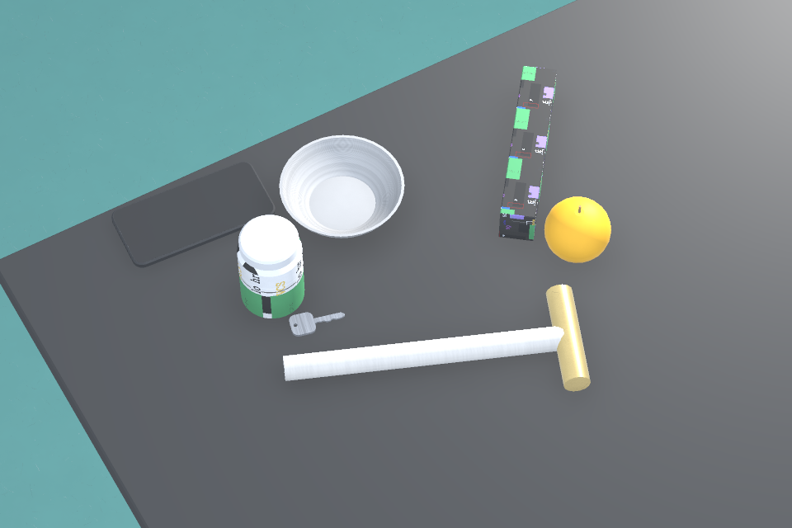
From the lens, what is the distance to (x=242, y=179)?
2610 mm

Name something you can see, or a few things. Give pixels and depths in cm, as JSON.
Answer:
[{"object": "box", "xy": [527, 153], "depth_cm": 258.5}, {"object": "key", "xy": [309, 322], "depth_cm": 251.6}]

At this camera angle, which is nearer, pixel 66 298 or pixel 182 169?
pixel 66 298

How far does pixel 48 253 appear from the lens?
256.8 cm

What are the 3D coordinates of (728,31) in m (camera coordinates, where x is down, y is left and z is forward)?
(-0.254, -0.364, 2.731)

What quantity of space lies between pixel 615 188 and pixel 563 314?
0.187 meters

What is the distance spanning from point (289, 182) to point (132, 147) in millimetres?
1196

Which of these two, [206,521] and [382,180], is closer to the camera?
[206,521]

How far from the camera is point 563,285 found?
98.94 inches

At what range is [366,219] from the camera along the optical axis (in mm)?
2587

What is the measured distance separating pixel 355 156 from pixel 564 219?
0.798ft

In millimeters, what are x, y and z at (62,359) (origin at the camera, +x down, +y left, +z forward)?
(95, 334, 2496)

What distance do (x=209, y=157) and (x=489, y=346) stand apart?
4.374ft

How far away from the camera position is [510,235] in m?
2.573

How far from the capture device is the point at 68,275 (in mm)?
2553

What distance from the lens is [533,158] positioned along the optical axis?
2.582 meters

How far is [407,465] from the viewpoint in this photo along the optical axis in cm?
242.7
